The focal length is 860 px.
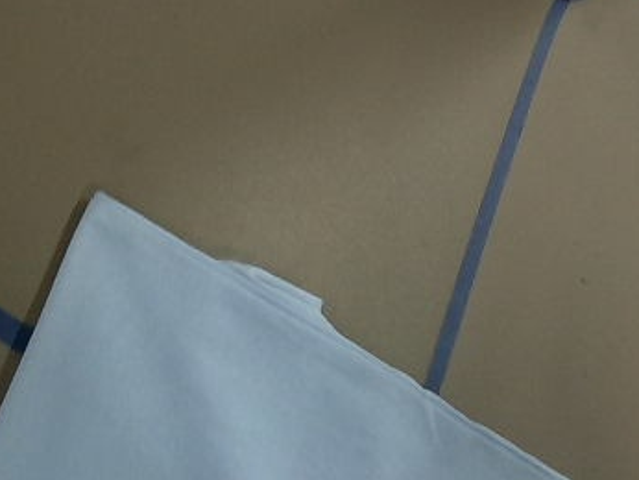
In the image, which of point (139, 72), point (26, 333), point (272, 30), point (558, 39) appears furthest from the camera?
point (558, 39)

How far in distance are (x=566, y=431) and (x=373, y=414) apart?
0.396 feet

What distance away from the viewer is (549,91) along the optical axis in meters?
0.508

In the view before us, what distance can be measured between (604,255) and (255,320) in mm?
234

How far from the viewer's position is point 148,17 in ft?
1.199

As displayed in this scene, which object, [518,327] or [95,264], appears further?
[518,327]

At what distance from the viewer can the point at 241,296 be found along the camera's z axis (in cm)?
35.8

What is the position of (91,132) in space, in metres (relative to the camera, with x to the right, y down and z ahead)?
(-0.091, -0.043, 0.337)

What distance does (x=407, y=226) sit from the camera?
42.1 centimetres

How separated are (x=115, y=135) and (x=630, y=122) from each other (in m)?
0.338

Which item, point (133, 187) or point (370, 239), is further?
point (370, 239)

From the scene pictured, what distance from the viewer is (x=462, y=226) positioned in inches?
17.44

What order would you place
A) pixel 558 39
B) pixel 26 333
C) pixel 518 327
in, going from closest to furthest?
1. pixel 26 333
2. pixel 518 327
3. pixel 558 39

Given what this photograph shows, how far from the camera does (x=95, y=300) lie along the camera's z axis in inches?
12.60

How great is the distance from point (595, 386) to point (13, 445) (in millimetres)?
308

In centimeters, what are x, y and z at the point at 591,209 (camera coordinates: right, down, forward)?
(15.2, -1.7, 50.5)

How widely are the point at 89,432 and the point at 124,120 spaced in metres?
0.126

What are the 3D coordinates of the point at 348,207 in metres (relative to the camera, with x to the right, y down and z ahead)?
(0.013, -0.015, 0.403)

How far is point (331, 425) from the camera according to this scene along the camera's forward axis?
37.0cm

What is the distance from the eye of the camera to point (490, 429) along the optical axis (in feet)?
1.385

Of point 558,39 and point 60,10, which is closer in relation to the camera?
point 60,10

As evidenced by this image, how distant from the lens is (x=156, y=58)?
36.3cm

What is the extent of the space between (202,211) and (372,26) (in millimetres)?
147
